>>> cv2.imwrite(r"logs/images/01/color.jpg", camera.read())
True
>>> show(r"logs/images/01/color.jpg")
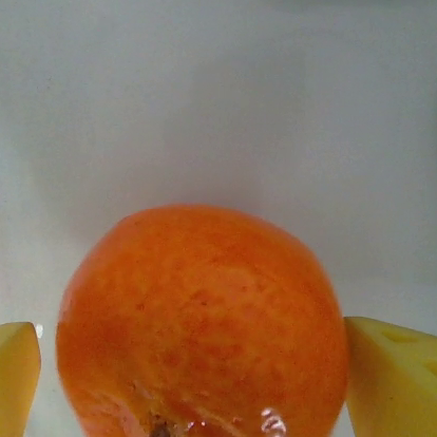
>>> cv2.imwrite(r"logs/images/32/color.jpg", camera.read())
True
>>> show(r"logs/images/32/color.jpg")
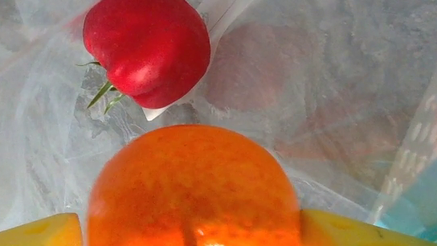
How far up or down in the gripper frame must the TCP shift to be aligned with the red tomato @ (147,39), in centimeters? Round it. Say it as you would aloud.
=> Up: four centimetres
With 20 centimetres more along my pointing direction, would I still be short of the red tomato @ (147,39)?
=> No
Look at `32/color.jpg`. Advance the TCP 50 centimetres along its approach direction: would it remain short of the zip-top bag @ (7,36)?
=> No
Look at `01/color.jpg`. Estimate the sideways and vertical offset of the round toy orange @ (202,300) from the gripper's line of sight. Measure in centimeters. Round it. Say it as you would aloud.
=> Right: zero centimetres / up: two centimetres
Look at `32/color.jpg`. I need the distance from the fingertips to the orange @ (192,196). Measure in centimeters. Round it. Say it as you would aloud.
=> Two centimetres
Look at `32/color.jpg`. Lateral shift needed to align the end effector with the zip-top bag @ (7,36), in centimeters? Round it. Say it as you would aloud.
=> Left: seventeen centimetres
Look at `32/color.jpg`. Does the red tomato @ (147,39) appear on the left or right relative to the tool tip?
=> Left
